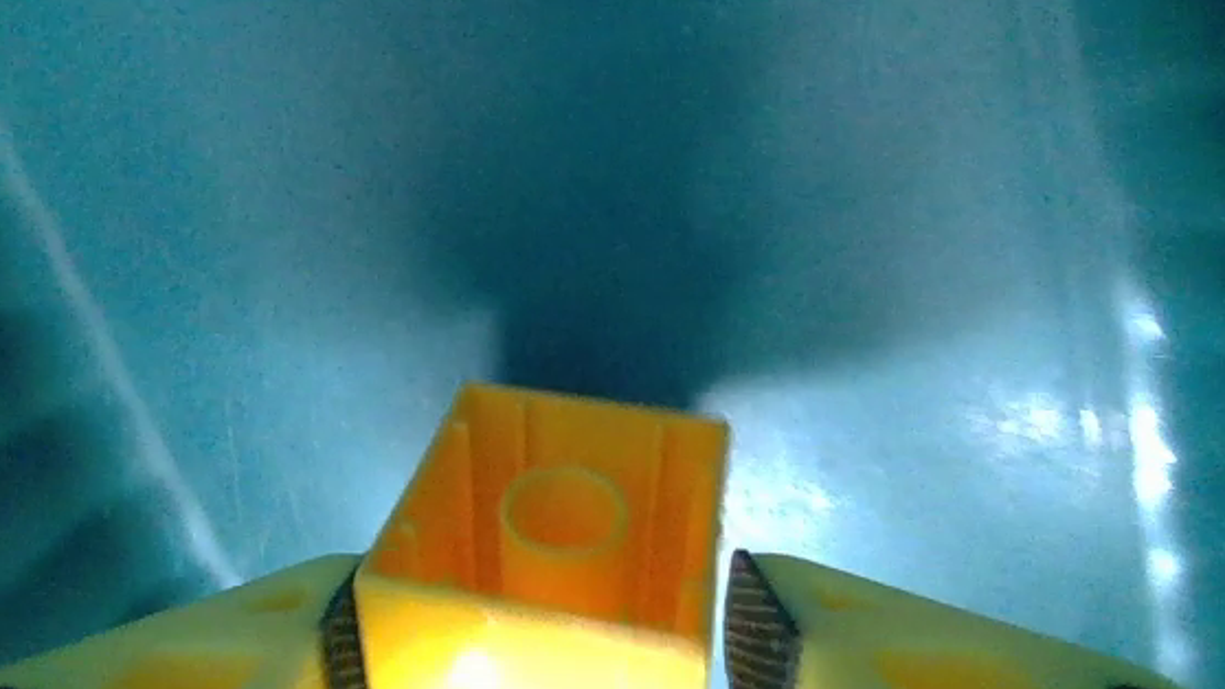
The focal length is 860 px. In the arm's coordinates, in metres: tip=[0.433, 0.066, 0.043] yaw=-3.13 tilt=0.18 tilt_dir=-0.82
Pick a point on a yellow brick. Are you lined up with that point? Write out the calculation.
Yellow brick: pixel (554, 556)
Going straight down, the gripper lands at: (556, 597)
Gap right in the picture: about 0.001 m
Gap up in the picture: about 0.013 m
Picture right, in the arm's axes = (cos(yaw), sin(yaw)) = (cos(-3.13), sin(-3.13)) = (-1.000, -0.012)
Picture up, in the arm's axes = (-sin(yaw), cos(yaw)) = (0.012, -1.000)
Move = gap right * picture right + gap up * picture up = 0.001 * (-1.000, -0.012) + 0.013 * (0.012, -1.000) = (-0.001, -0.013) m
Target = tip + move = (0.433, 0.066) + (-0.001, -0.013) = (0.432, 0.053) m
Length of the move = sqrt((-0.001)^2 + (-0.013)^2) = 0.013 m
Lined up (within 0.02 m)? 0.013 < 0.02, so yes
